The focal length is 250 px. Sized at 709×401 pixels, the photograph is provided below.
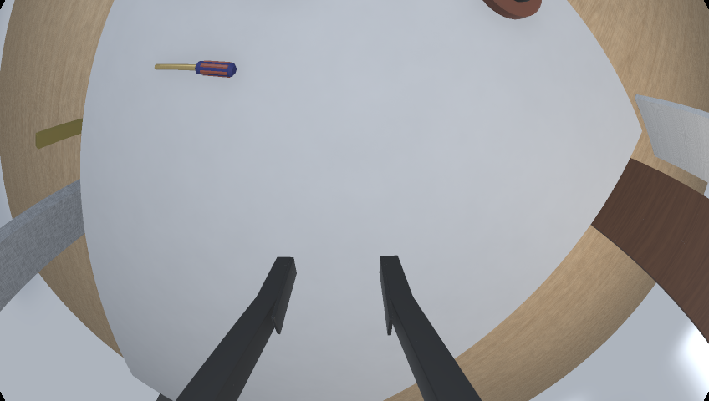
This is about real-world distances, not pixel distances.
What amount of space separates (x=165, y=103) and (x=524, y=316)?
2020mm

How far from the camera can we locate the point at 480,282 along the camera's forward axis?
13.69 inches

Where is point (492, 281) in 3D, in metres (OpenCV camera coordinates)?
(0.223, 0.130, 0.347)

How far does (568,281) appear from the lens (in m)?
1.217

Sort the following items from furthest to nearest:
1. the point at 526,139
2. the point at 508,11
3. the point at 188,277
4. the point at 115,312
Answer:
the point at 115,312 → the point at 188,277 → the point at 526,139 → the point at 508,11

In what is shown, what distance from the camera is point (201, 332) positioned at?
16.81 inches

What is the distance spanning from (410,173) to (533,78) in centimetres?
20.0

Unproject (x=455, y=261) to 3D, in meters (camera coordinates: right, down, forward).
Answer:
(0.143, 0.087, 0.330)

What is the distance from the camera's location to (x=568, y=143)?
0.253 metres

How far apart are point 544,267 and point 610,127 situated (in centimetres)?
26.7

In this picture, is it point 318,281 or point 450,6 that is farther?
point 318,281

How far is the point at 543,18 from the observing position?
19.0cm

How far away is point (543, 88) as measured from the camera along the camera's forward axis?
22.8cm

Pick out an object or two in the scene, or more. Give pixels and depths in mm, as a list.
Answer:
- screwdriver (204, 68): 214 mm

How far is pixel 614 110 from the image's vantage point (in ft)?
0.735

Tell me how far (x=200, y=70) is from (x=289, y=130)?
12.9cm

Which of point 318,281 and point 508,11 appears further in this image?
point 318,281

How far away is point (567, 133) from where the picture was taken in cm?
24.8
